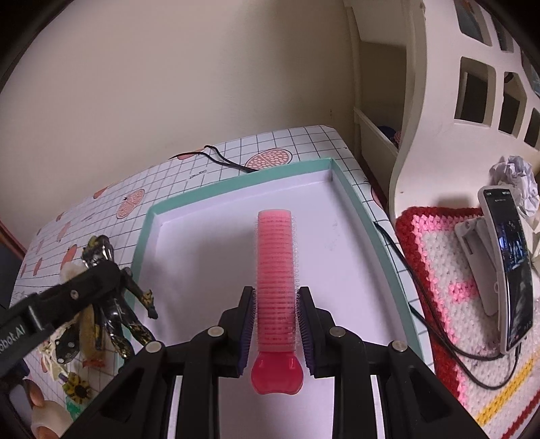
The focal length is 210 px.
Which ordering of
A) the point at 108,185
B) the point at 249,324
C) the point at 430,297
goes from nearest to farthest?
1. the point at 249,324
2. the point at 430,297
3. the point at 108,185

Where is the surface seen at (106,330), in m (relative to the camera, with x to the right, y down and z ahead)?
(-0.104, 0.057, 0.088)

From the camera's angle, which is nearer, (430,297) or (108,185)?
(430,297)

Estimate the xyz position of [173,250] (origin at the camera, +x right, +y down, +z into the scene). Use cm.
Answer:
(-11.2, 1.4, 21.2)

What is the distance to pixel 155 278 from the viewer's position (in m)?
0.196

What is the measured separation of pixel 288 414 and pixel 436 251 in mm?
199

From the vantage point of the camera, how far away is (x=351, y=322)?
0.139m

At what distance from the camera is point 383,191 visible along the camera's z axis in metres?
0.335

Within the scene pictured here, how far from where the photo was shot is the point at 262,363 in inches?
3.66

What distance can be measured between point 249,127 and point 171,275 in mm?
350

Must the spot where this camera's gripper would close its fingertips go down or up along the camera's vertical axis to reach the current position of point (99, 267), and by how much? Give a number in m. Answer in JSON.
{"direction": "up", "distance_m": 0.018}

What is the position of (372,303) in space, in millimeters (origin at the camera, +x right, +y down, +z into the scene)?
(77, 51, 144)

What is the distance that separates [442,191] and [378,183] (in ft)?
0.666

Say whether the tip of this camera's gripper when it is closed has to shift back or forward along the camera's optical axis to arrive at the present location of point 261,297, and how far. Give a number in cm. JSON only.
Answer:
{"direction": "back", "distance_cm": 2.0}

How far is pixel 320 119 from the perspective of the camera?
0.388 metres

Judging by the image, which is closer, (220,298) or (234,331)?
(234,331)

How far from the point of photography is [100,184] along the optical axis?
0.450 metres

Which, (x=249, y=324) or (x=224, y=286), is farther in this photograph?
(x=224, y=286)

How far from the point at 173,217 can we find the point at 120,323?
0.168 m

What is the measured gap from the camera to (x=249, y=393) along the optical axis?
12.0 centimetres

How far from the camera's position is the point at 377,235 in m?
0.144

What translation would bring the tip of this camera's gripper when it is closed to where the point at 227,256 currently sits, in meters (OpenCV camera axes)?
(-0.045, -0.019, 0.065)

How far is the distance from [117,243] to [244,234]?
213 mm

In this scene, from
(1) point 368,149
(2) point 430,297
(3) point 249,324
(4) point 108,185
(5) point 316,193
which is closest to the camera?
(3) point 249,324

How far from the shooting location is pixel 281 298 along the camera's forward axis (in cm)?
10.7

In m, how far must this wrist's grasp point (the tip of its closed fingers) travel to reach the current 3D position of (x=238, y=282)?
0.057

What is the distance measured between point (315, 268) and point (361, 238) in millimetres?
50
